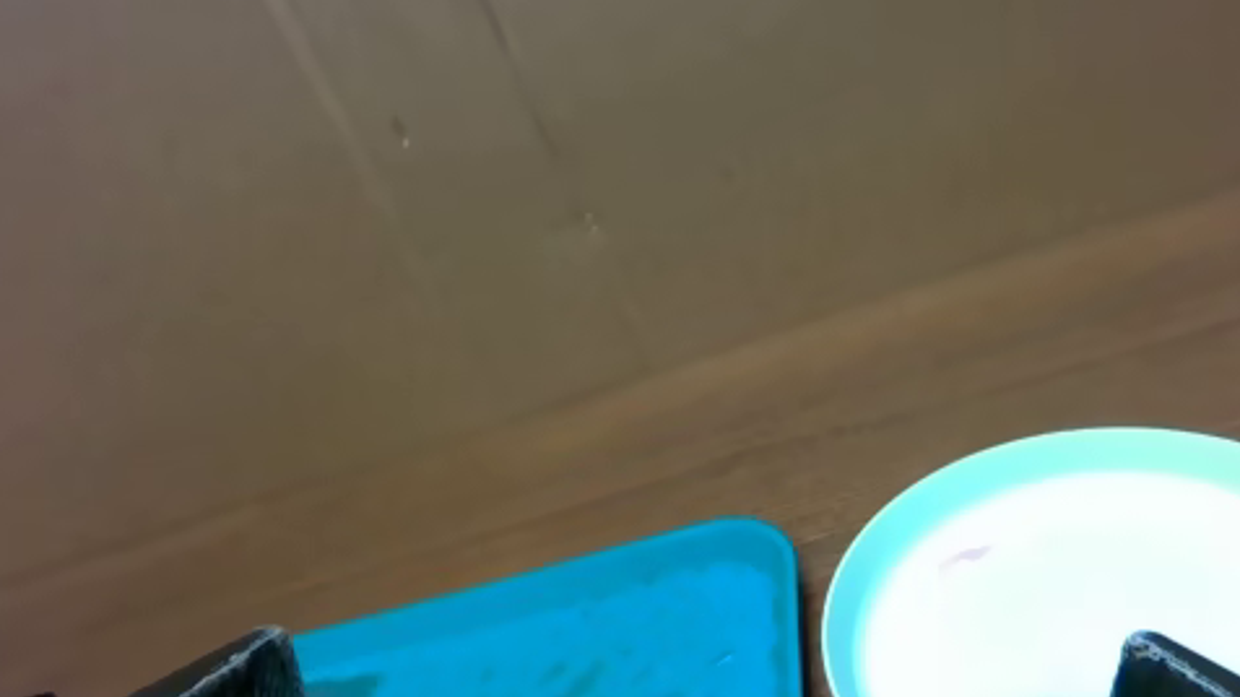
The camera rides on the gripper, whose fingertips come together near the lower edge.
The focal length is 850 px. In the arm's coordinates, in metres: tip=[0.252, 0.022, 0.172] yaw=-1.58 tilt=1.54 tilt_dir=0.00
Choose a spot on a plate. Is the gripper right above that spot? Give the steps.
Plate: pixel (1087, 537)
Spot straight below the gripper: below the image
Offset right in the image: about 0.089 m
Offset up in the image: about 0.197 m
Image right, in the arm's axes = (cos(yaw), sin(yaw)) = (cos(-1.58), sin(-1.58)) = (-0.009, -1.000)
Image up, in the arm's axes = (-sin(yaw), cos(yaw)) = (1.000, -0.009)
Move = offset right * image right + offset up * image up = 0.089 * (-0.009, -1.000) + 0.197 * (1.000, -0.009) = (0.196, -0.091) m
New position = tip + move = (0.252, 0.022) + (0.196, -0.091) = (0.448, -0.069) m
Length of the move = sqrt(0.196^2 + (-0.091)^2) = 0.216 m
Lined up (within 0.02 m)? 0.216 >= 0.02, so no
